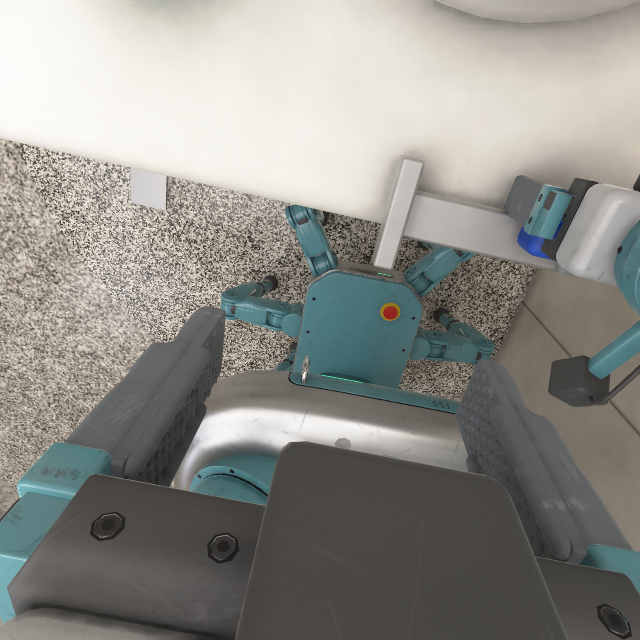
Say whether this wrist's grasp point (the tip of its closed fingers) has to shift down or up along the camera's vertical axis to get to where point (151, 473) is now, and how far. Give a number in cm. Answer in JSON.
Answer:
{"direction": "down", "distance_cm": 2.1}

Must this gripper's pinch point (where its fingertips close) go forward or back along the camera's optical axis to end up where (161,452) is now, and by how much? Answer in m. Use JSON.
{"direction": "back", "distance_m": 0.052}

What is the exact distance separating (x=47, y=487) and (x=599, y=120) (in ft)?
1.308

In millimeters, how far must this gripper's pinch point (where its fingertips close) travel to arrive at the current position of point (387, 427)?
311

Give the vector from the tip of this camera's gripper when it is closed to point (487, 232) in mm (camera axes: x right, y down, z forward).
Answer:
(131, -91, 184)

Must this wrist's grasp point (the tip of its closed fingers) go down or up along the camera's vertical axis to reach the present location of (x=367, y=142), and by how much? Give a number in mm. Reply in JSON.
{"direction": "up", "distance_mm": 162}

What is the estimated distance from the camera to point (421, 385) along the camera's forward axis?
1.366 metres

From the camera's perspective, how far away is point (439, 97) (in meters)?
0.312

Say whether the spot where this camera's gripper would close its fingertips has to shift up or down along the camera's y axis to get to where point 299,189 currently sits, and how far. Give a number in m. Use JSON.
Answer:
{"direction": "up", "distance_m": 0.131}

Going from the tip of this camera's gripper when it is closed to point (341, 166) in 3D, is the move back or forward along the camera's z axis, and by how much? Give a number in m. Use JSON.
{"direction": "forward", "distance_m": 0.183}

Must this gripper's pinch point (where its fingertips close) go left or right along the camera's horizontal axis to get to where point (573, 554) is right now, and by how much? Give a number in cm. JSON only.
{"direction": "right", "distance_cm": 4.3}

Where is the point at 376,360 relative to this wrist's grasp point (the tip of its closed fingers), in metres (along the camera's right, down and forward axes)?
(0.133, 0.085, 0.867)

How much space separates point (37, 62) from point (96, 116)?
55mm

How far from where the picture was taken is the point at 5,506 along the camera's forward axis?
1839 millimetres

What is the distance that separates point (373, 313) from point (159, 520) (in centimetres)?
91.6

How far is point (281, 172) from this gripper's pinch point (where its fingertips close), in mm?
241

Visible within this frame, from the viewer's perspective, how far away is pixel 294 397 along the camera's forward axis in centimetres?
45.2

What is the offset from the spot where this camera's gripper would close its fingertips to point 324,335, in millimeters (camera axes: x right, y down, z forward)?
(1, 21, 846)

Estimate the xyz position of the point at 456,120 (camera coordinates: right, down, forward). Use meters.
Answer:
(0.107, -0.156, 0.318)

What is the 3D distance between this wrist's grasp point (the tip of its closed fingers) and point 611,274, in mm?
173
